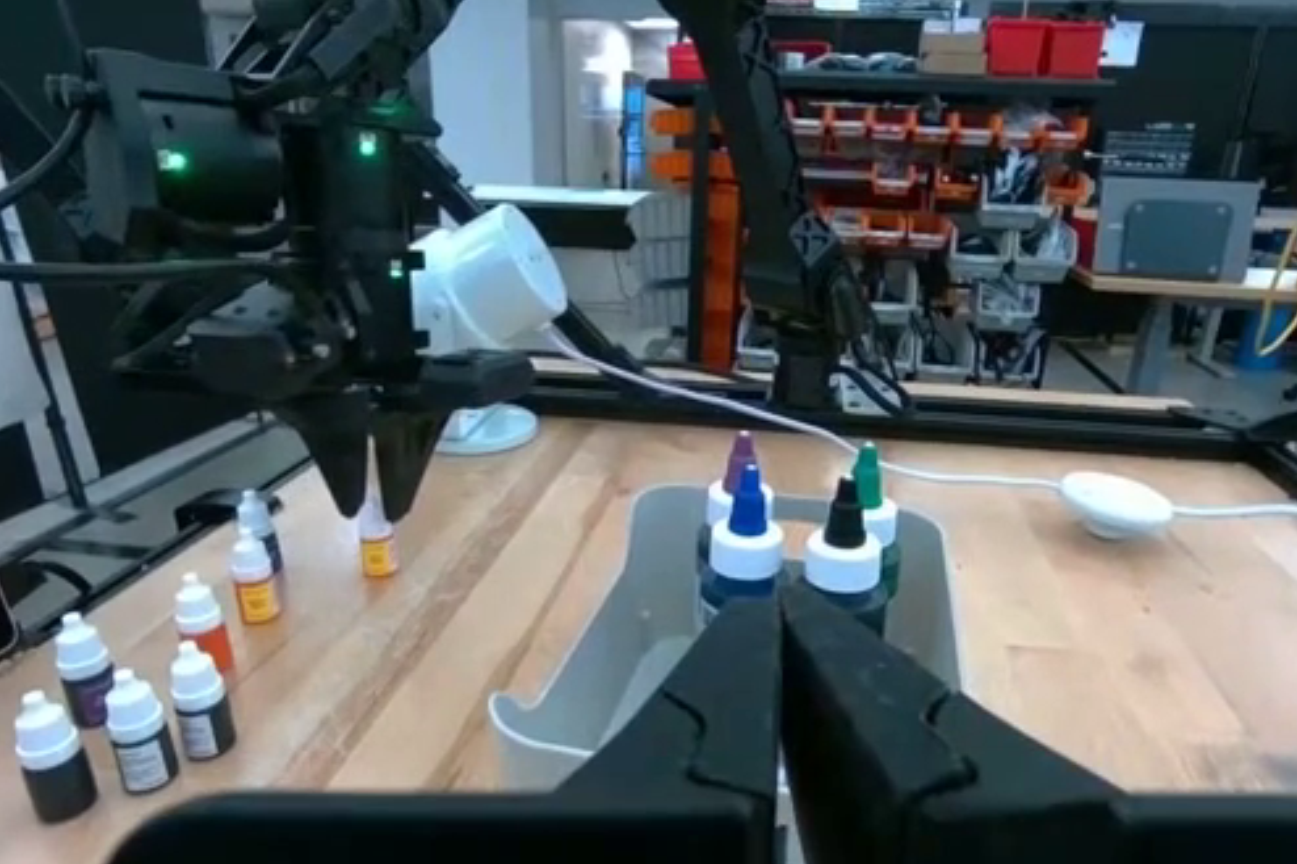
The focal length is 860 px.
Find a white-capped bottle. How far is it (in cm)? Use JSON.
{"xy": [143, 741], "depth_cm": 31.4}
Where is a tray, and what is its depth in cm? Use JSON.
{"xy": [626, 652], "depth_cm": 37.6}
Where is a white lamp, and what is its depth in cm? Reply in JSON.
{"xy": [487, 284], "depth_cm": 61.6}
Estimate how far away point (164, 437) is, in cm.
275.6
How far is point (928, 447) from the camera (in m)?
0.697
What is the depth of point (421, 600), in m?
0.456
